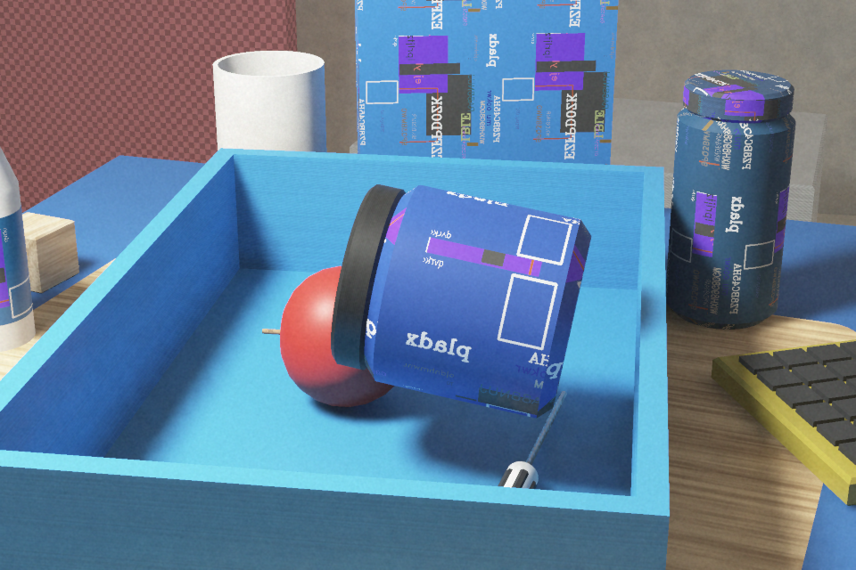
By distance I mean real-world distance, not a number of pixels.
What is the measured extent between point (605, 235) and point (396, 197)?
0.248 m

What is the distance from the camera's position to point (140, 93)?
278.4cm

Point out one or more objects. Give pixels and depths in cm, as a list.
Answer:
- block [50,250]: 84.6 cm

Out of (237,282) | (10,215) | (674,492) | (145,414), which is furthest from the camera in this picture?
(237,282)

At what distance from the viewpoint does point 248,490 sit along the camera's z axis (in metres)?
0.497

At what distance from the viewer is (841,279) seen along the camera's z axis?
867 mm

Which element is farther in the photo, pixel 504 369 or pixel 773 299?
pixel 773 299

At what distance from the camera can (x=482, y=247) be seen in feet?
1.937

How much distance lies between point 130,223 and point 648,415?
19.98 inches

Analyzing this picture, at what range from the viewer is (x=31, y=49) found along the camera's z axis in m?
2.819

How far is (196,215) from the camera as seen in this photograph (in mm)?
781

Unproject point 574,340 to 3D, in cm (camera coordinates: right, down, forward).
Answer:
(7.9, 3.0, 77.8)

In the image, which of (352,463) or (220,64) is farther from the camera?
(220,64)

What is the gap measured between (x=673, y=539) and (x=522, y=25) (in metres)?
0.391

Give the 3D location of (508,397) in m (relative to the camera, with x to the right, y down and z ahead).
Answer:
(0.034, 0.047, 0.602)

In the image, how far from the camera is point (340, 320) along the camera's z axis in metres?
0.599

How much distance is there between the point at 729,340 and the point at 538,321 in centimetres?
23.6

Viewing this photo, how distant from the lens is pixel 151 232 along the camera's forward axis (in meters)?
0.726
